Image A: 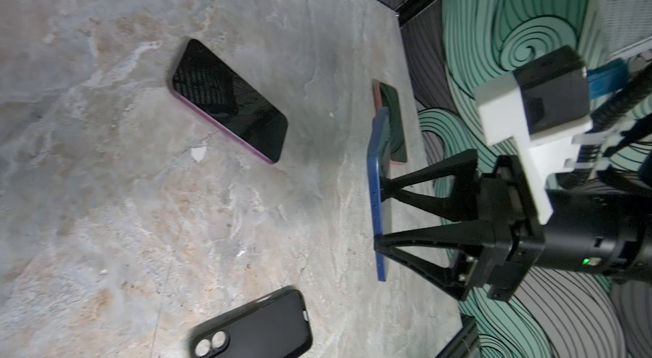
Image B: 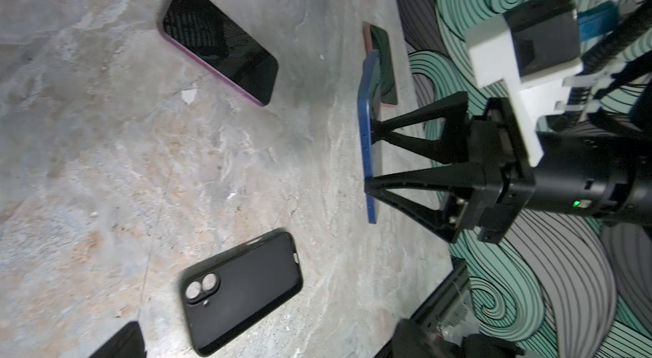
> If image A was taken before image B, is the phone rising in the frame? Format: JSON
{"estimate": "yes"}
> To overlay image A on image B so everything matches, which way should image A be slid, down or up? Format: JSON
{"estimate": "up"}
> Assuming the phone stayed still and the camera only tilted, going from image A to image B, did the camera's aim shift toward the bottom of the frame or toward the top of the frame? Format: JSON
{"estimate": "toward the bottom of the frame"}
